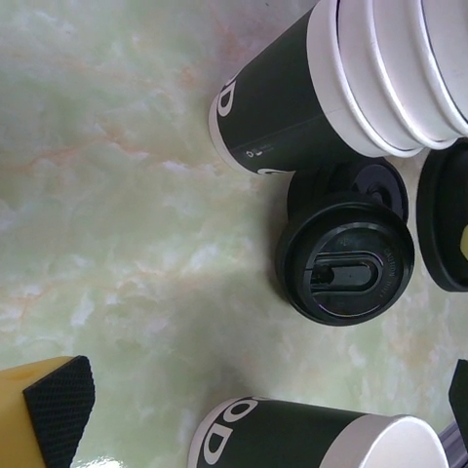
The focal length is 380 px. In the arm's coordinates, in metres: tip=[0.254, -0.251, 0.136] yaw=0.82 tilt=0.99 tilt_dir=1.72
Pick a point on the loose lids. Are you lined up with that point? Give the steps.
Loose lids: at (343, 272)
Where the gripper would land, going straight down: (98, 331)
Offset right in the image ≈ 0.124 m
Offset up in the image ≈ 0.035 m
Image right, in the arm's axes = (cos(yaw), sin(yaw)) = (cos(0.82), sin(0.82)) = (0.682, 0.731)
Image up, in the arm's axes = (-sin(yaw), cos(yaw)) = (-0.731, 0.682)
Move = offset right × image right + offset up × image up = 0.124 × (0.682, 0.731) + 0.035 × (-0.731, 0.682) = (0.059, 0.115) m
Goal = tip + move = (0.254, -0.251) + (0.059, 0.115) = (0.313, -0.136) m
Length of the move = √(0.059² + 0.115²) = 0.129 m
Lined up (within 0.02 m)? 0.129 ≥ 0.02, so no
